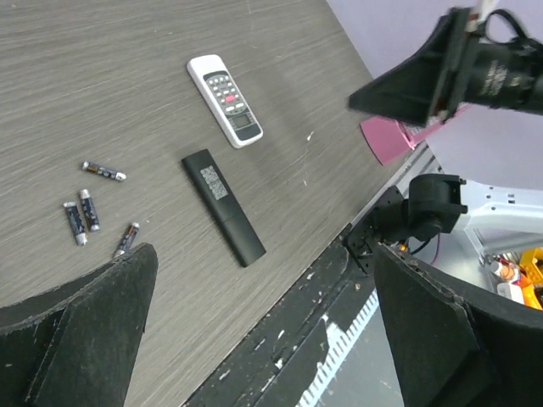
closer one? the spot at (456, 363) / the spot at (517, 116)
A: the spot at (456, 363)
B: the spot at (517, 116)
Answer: A
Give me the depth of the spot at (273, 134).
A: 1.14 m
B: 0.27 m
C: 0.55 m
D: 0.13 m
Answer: C
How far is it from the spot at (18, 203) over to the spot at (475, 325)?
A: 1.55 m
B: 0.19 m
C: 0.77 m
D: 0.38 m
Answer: D
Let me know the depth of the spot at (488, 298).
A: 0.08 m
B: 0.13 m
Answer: A
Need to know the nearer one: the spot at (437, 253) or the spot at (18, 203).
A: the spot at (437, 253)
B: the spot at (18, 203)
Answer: B
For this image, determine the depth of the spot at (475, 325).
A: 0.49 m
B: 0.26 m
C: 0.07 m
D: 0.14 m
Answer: C
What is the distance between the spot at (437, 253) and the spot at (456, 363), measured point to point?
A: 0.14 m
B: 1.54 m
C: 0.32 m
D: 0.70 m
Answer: D
